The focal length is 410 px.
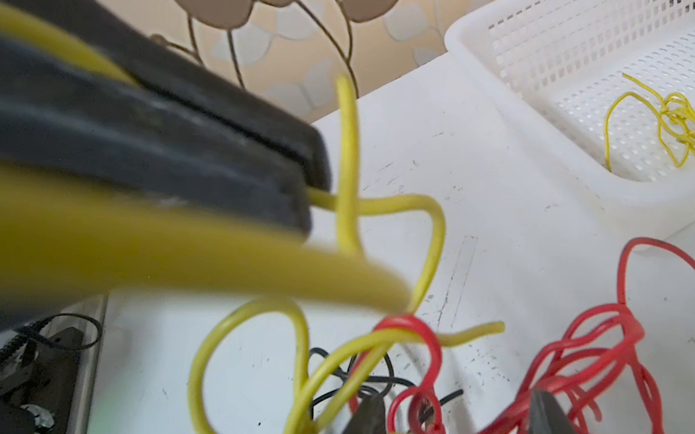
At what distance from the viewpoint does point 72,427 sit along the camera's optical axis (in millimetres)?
386

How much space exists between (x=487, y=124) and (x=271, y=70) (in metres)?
0.31

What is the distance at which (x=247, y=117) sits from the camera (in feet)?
0.24

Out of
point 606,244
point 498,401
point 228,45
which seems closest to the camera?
point 498,401

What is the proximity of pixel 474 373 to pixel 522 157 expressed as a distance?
0.20 metres

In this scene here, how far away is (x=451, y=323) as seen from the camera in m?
0.29

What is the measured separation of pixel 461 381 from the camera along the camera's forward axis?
267mm

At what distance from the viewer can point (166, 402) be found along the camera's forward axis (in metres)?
0.37

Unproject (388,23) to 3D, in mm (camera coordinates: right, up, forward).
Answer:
(61, 261, 573)

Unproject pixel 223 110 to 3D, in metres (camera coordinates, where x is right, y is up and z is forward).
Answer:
(-0.019, 0.017, 0.073)

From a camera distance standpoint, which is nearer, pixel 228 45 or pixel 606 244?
pixel 606 244

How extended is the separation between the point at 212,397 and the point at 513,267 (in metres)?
0.24

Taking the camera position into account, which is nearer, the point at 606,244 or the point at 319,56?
the point at 606,244

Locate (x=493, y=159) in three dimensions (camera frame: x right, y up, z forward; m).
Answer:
(0.143, 0.052, 0.375)

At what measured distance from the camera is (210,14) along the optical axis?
0.52 metres

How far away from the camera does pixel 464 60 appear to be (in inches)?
12.27

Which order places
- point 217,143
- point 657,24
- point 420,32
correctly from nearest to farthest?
point 217,143
point 657,24
point 420,32

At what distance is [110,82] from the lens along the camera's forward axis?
68mm

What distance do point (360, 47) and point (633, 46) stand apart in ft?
1.19

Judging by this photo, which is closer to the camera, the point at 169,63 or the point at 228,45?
the point at 169,63

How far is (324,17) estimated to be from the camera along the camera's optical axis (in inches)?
21.60

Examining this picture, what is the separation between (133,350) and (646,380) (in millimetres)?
403
